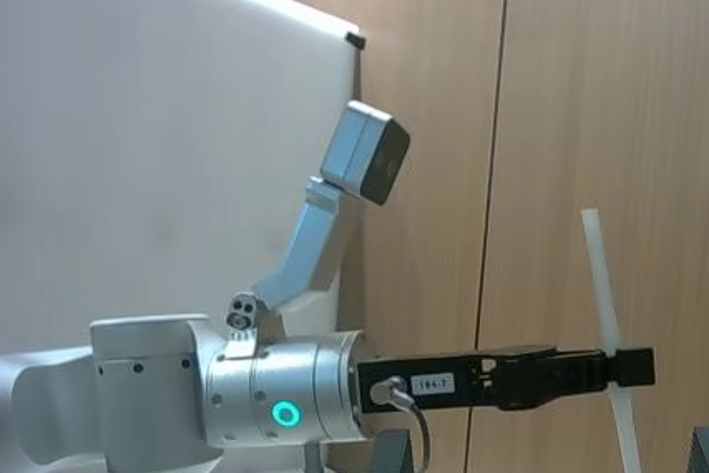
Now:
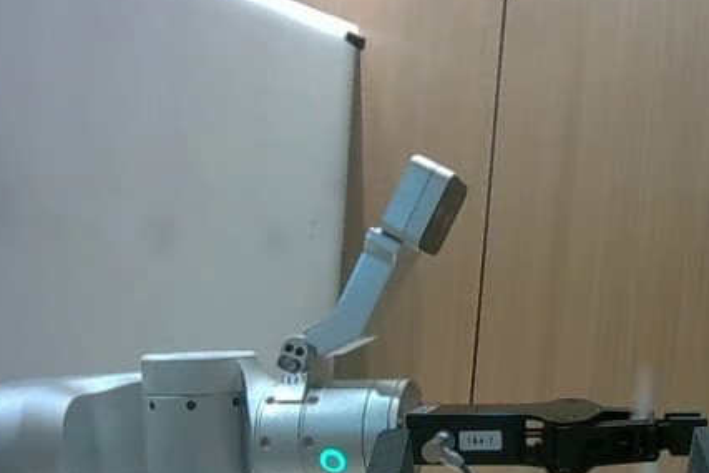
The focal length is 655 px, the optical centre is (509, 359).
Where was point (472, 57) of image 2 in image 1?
[472, 57]
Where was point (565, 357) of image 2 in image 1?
hidden
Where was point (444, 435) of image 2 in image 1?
moved
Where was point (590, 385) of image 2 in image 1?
hidden
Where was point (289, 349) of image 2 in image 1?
moved
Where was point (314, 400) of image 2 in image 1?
moved
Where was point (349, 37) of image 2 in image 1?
[349, 37]
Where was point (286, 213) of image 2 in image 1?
[285, 213]
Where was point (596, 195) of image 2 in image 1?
[596, 195]
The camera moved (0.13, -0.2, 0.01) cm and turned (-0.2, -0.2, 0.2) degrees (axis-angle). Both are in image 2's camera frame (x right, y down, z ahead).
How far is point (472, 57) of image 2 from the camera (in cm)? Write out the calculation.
Match in image 1: (472, 57)
Lens distortion: small
With the camera's turn undone = (472, 57) rotated by (0.2, 0.2, -0.2) degrees = (473, 54)
Shift in y = 54 − 57 = -3 px, too small to triangulate
Estimated depth ≈ 75.1 cm
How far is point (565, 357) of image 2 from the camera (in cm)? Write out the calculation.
Match in image 1: hidden, so can't triangulate
Estimated depth ≈ 65.3 cm
